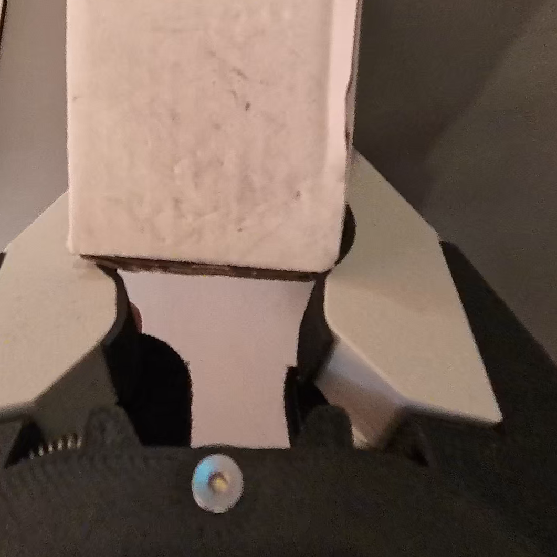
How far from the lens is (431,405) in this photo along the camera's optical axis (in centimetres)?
7.0

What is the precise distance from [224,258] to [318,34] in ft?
0.139

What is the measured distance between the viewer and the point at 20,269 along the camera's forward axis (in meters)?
0.079

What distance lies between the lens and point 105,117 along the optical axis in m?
0.068

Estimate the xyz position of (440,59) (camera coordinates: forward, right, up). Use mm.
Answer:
(148, 57, 80)

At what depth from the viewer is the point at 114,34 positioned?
6.4 cm

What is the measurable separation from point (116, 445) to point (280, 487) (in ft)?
0.071

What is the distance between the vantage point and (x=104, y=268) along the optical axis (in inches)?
3.24

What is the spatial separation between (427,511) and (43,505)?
0.043 metres

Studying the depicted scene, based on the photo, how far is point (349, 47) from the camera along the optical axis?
2.65 inches

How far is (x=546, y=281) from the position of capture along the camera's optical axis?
0.146 meters

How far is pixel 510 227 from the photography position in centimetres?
14.7

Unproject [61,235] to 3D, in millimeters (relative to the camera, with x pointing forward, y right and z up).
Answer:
(87, -48, 10)

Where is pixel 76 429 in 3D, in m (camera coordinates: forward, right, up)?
(0.071, -0.033, -0.023)

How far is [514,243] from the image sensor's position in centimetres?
14.8
